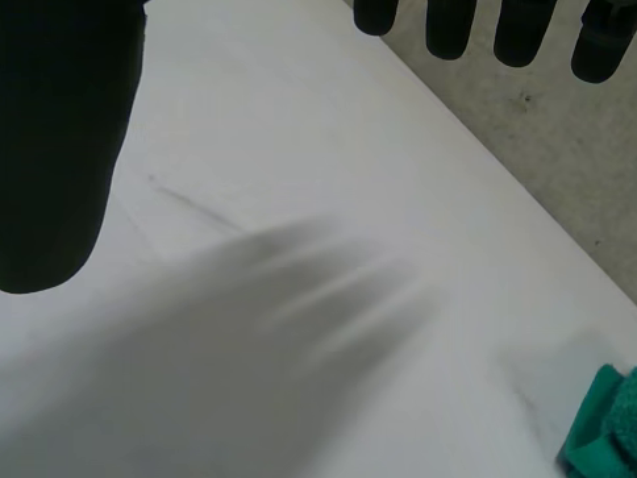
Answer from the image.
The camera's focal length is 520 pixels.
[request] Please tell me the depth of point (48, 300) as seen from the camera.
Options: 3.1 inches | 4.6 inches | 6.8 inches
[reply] 6.8 inches
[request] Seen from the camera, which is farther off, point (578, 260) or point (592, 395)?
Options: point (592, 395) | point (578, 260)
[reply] point (578, 260)
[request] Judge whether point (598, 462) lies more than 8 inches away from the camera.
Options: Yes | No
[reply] Yes
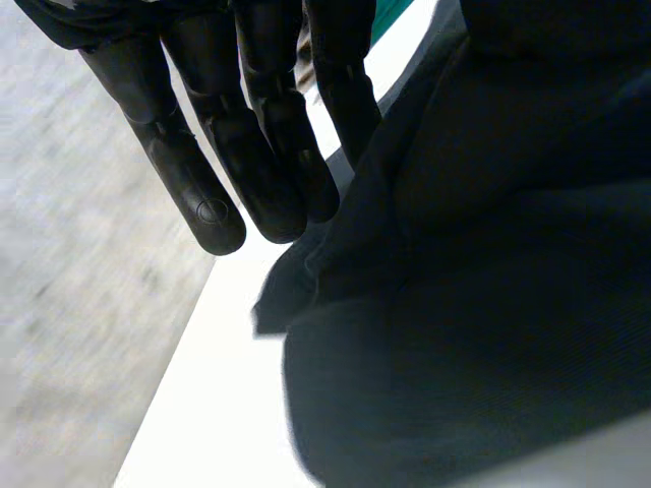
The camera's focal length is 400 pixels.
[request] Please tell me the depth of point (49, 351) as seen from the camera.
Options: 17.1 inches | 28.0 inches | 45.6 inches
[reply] 17.1 inches
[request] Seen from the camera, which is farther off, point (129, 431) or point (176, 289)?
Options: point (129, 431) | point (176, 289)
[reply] point (176, 289)
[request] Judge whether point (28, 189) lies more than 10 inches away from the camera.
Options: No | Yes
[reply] Yes
